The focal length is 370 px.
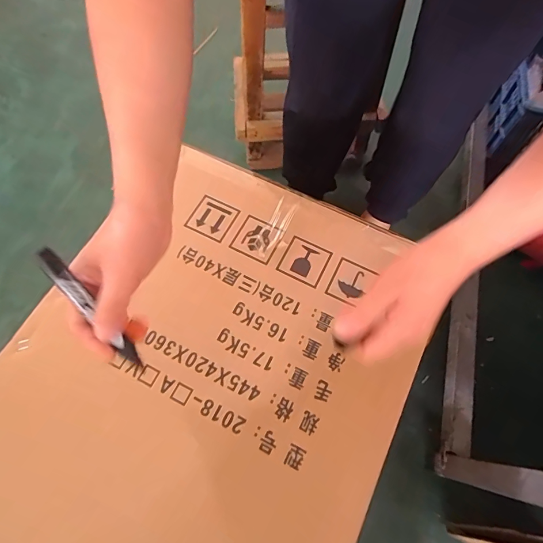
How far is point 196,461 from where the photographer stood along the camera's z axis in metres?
0.390

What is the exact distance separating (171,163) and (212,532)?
14.11 inches

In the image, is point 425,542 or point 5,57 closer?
point 425,542

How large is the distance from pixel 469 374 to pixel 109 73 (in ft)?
2.568

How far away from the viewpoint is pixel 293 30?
516 mm

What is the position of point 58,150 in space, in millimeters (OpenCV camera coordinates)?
(-592, -336, 1038)

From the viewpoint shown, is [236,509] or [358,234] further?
[358,234]

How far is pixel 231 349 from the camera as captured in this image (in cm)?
41.8

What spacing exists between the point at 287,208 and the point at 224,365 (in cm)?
21.4

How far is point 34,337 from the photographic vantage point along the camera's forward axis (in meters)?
0.418

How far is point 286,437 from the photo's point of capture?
0.385m

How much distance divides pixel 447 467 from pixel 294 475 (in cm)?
46.0

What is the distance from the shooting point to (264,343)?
1.385 feet

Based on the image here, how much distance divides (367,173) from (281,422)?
0.650 m

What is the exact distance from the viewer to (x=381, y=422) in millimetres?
396

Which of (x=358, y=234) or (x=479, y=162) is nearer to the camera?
(x=358, y=234)

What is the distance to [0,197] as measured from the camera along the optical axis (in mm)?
1004

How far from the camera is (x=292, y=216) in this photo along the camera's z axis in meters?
0.486

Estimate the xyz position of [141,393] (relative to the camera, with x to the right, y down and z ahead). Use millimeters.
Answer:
(-139, 131, 403)

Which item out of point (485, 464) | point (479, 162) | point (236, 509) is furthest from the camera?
point (479, 162)

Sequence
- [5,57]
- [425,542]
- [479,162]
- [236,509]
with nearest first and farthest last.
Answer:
[236,509] < [425,542] < [479,162] < [5,57]

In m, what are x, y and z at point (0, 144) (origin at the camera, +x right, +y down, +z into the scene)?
(-0.762, -0.359, 1.051)

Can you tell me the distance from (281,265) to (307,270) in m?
0.032
